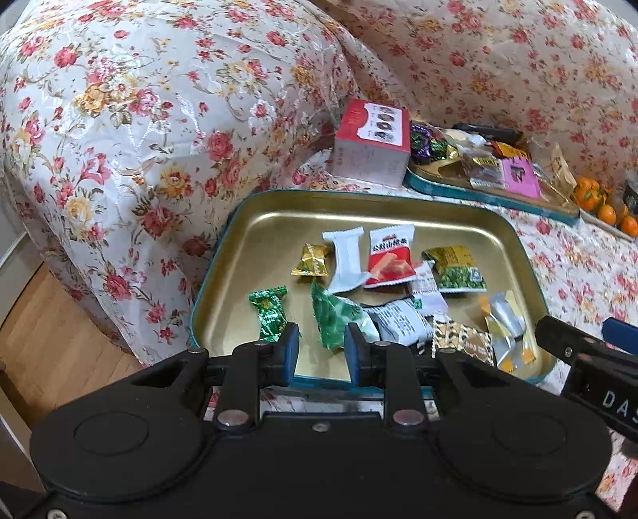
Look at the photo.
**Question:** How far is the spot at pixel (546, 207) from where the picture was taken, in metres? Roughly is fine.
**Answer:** I'd say 0.34m.

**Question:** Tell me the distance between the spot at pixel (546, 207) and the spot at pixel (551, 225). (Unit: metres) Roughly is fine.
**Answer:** About 0.03m.

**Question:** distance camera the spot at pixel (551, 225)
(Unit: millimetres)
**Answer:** It's 332mm away.

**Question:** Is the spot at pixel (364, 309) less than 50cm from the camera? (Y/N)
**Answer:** Y

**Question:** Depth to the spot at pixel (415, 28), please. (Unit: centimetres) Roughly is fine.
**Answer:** Depth: 33cm.

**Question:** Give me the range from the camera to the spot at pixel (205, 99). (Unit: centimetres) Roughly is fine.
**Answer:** Estimated at 21cm.

